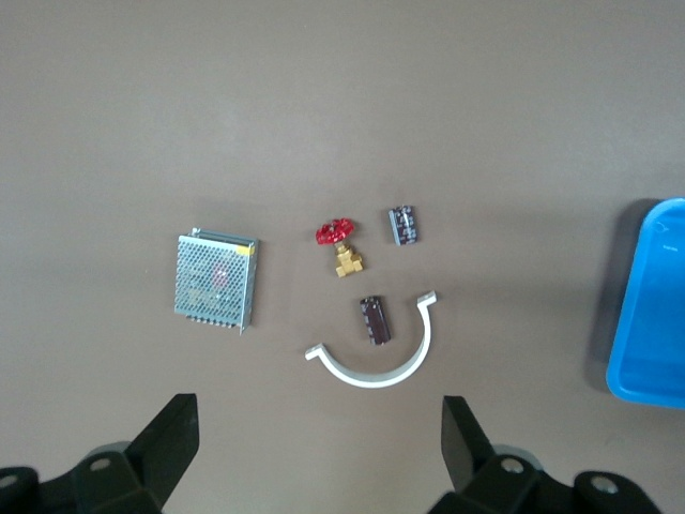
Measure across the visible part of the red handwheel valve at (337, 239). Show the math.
Real size ~ 7.2 cm
Opposite edges: (331, 221), (348, 273)
Size in pixels = sqrt((348 - 331)**2 + (273 - 221)**2) = 55 px
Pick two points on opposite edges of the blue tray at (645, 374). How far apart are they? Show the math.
Real size ~ 23.9 cm
Opposite edges: (645, 217), (645, 403)
Size in pixels = 403 - 217 = 186 px
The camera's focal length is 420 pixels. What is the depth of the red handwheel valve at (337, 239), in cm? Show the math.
Distance = focal length * real size / size in pixels = 420 * 7.2 / 55 = 55.0 cm
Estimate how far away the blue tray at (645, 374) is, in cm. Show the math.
Distance = focal length * real size / size in pixels = 420 * 23.9 / 186 = 54.0 cm
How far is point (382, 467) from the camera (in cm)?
63.0
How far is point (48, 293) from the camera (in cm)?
63.3
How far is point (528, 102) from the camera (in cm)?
50.7
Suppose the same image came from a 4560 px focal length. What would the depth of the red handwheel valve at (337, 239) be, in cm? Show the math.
Distance = focal length * real size / size in pixels = 4560 * 7.2 / 55 = 596.9 cm
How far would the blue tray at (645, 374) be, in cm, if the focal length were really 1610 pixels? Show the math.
Distance = focal length * real size / size in pixels = 1610 * 23.9 / 186 = 206.9 cm
